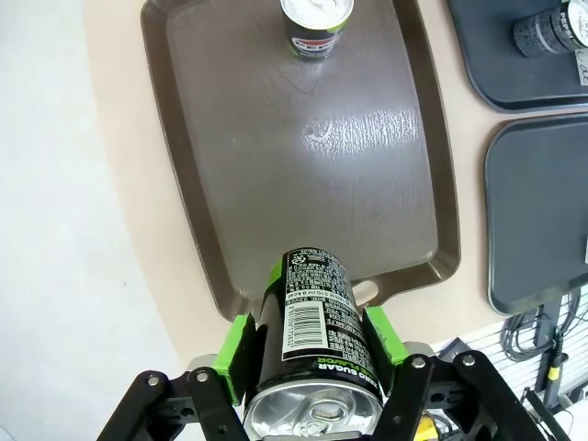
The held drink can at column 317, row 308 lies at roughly 0.13 meters from the camera.
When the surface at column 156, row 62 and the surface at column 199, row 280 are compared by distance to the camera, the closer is the surface at column 156, row 62.
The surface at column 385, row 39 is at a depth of 0.30 meters.
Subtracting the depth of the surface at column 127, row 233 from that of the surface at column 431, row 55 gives -0.08 meters.
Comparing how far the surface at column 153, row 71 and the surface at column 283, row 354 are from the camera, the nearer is the surface at column 283, row 354.
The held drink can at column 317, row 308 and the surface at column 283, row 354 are 0.03 meters apart.
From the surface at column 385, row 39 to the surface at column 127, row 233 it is 0.37 meters.
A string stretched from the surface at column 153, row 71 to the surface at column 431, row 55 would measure 0.28 meters.
